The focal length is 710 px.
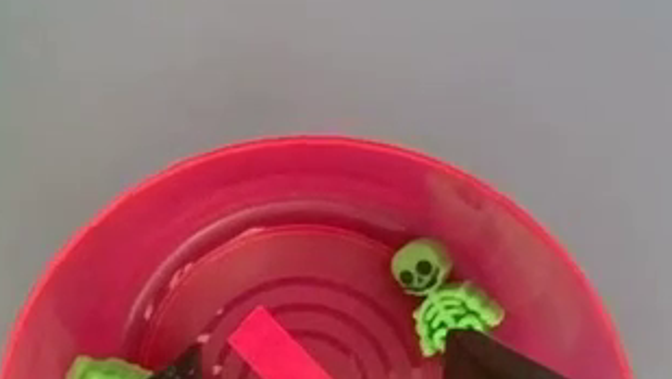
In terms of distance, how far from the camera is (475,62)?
0.174 m

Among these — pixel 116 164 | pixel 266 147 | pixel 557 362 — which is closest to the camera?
pixel 266 147

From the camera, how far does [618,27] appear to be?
0.579 ft

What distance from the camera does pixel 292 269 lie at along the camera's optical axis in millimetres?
165

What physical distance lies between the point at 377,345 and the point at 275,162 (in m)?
0.057

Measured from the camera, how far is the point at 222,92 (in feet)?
0.552

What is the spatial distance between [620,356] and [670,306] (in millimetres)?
60

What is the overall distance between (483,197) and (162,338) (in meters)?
0.083

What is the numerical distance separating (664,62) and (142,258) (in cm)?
12.9

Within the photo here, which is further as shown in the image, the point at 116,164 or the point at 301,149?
the point at 116,164

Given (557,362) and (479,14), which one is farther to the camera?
(479,14)

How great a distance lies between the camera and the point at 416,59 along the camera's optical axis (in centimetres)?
17.2

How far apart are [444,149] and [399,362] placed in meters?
0.052

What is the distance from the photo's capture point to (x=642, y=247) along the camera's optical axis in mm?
178

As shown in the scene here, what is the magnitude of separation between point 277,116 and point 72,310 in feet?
0.219

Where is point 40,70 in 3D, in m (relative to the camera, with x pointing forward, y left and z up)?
(0.164, 0.071, 0.029)

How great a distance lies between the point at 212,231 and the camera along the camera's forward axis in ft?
0.523

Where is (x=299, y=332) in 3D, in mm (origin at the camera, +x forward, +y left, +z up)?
(165, 9, -34)

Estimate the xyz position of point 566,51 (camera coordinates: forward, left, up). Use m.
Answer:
(0.175, -0.053, 0.032)

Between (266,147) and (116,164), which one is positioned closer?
(266,147)

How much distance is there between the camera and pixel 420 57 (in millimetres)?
172

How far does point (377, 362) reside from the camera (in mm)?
166

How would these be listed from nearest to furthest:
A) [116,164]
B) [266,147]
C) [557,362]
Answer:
[266,147], [557,362], [116,164]
